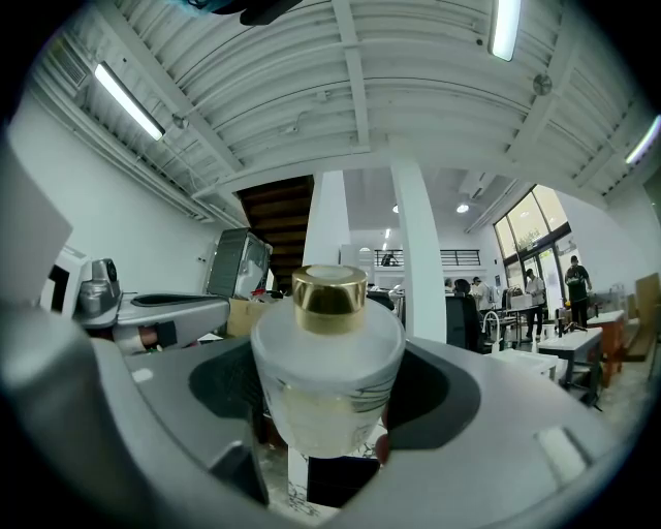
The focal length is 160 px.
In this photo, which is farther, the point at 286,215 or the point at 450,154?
the point at 286,215

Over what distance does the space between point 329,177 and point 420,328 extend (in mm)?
1935

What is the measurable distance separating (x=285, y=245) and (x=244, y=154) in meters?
1.596

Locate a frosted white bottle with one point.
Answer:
[327, 364]

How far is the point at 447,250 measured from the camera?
5.353 meters

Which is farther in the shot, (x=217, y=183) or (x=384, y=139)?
(x=217, y=183)

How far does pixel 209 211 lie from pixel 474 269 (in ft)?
25.949

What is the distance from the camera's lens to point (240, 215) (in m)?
2.659

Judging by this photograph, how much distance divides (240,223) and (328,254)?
2095 mm

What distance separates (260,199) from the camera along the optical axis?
222.5 centimetres

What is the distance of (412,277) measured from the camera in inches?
35.90

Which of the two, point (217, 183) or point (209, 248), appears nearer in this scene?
point (217, 183)

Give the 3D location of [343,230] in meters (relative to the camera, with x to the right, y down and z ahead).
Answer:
(0.245, -0.561, 2.969)

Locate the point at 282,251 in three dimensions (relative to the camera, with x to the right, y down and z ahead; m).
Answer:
(-0.876, -0.155, 2.776)

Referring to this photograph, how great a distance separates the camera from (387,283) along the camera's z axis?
5.907 m

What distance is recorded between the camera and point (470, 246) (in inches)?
192.38

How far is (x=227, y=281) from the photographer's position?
1.553 m

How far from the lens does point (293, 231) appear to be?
8.365 ft
